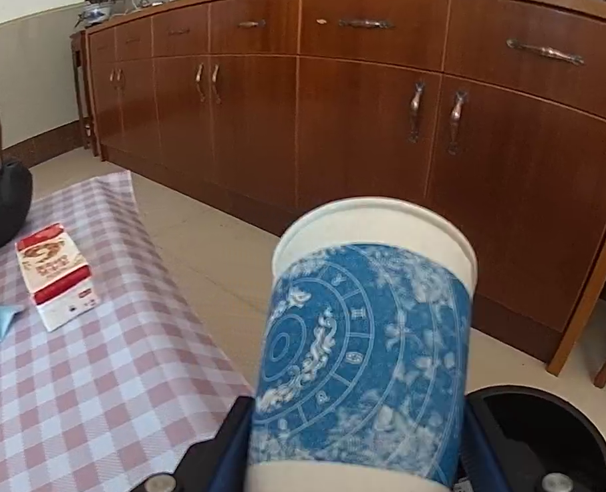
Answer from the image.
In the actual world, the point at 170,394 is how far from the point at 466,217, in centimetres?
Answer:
~73.2 centimetres
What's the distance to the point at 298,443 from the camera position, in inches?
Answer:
Depth: 3.0 inches.
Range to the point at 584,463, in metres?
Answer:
I'd say 0.378 metres.
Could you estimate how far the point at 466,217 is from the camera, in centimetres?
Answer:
Estimated at 79.7 centimetres.
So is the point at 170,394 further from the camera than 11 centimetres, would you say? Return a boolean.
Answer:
True
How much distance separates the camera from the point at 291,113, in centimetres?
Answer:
It's about 102.3 centimetres away.
